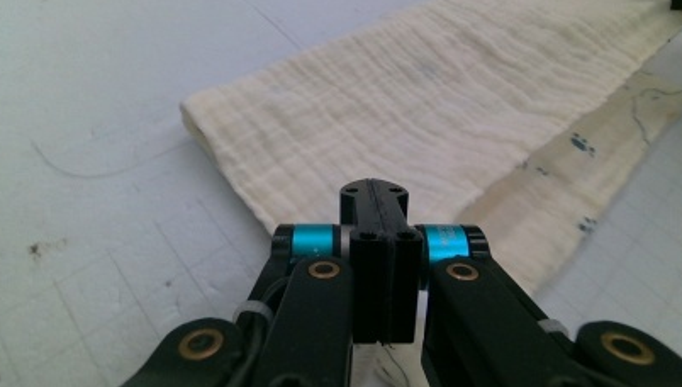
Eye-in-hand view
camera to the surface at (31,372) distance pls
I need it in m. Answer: 0.117 m
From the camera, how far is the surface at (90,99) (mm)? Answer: 179 mm
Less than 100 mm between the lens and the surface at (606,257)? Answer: no
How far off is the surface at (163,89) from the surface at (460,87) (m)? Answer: 0.166 m
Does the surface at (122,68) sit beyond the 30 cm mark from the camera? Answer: no
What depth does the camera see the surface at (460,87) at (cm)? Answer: 21.9 cm
